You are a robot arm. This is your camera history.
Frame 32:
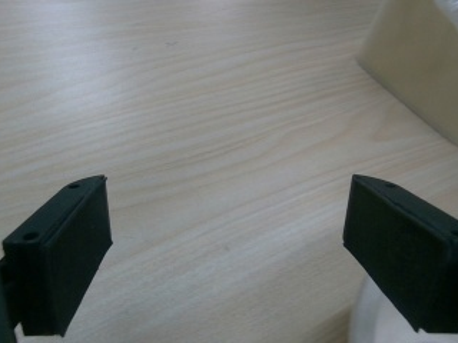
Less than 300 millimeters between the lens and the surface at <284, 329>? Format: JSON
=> {"result": true}
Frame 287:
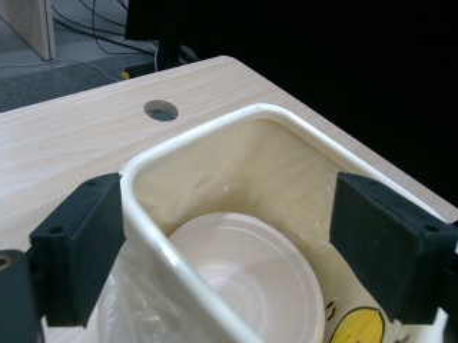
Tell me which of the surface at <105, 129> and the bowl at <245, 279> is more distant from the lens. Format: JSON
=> {"result": "surface at <105, 129>"}
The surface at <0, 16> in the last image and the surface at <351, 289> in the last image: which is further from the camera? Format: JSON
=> {"result": "surface at <0, 16> in the last image"}
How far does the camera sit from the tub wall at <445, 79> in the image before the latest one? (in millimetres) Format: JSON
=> {"result_mm": 234}
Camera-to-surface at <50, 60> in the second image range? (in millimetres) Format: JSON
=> {"result_mm": 1533}
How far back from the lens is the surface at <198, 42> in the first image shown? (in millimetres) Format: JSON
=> {"result_mm": 271}
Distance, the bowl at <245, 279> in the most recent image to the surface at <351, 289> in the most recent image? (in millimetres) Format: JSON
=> {"result_mm": 81}
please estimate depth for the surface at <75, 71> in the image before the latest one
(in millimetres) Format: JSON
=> {"result_mm": 218}
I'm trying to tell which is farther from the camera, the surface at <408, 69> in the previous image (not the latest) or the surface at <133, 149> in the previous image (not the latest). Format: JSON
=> {"result": "surface at <408, 69> in the previous image (not the latest)"}
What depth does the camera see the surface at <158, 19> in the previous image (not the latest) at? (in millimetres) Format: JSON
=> {"result_mm": 283}
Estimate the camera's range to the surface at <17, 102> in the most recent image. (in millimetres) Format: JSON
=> {"result_mm": 1264}
